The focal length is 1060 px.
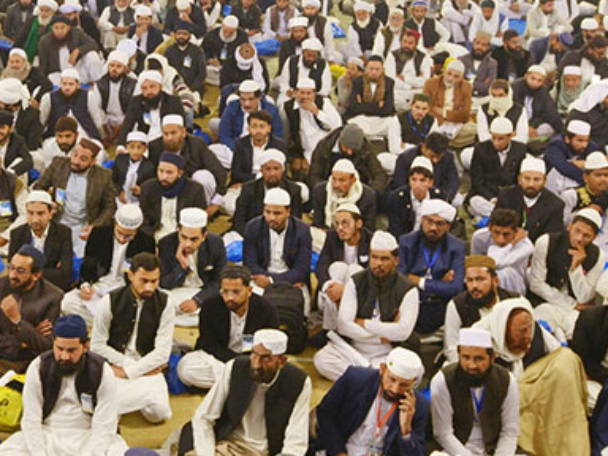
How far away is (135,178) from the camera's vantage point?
6.70 m

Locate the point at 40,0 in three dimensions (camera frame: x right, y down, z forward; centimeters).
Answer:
(-251, -217, 975)

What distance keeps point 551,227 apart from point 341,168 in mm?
1257

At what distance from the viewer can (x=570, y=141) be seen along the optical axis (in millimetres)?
7494

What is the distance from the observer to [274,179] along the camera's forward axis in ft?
20.5

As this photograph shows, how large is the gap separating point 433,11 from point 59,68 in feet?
13.8

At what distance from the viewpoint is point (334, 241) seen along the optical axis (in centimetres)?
574

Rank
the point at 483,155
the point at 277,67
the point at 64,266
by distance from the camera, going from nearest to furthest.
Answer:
the point at 64,266 → the point at 483,155 → the point at 277,67

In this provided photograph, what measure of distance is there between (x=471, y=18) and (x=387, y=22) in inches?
45.4

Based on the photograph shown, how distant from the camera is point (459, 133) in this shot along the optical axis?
27.7ft

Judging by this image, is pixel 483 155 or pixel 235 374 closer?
pixel 235 374

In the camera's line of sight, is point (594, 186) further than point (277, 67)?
No

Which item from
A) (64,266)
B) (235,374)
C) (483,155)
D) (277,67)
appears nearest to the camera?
(235,374)

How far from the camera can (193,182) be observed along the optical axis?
6452 millimetres

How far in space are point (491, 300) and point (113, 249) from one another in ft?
6.70

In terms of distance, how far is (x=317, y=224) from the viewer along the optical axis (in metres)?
6.67

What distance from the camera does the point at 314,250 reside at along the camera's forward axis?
20.9 ft

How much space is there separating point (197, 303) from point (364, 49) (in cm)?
511

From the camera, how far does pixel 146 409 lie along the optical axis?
4.99 meters

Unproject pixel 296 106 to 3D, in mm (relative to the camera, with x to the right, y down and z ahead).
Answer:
(-56, -904, 7933)

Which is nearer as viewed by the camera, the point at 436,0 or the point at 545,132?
the point at 545,132

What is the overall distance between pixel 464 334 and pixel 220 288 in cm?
130

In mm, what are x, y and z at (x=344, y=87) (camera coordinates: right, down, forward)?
(312, -1110, 8449)
